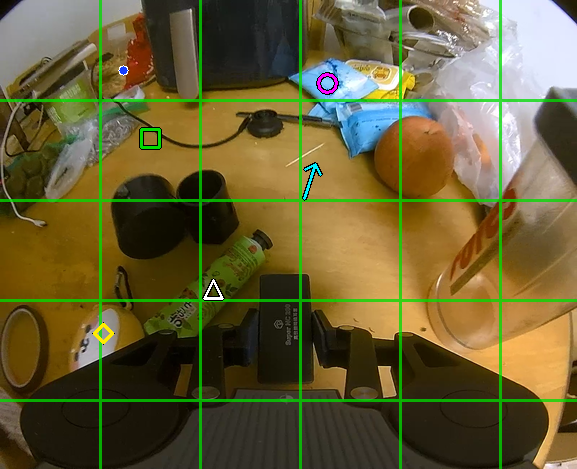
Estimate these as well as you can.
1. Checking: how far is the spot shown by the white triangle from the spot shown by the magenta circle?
30.3 cm.
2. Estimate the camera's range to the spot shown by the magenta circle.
31.1 cm.
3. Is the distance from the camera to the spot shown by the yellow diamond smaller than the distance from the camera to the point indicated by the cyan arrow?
Yep.
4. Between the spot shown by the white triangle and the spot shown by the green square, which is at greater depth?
The spot shown by the green square.
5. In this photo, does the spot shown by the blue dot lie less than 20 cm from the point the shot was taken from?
Nope.
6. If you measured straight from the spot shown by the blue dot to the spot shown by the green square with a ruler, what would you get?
35.7 cm.
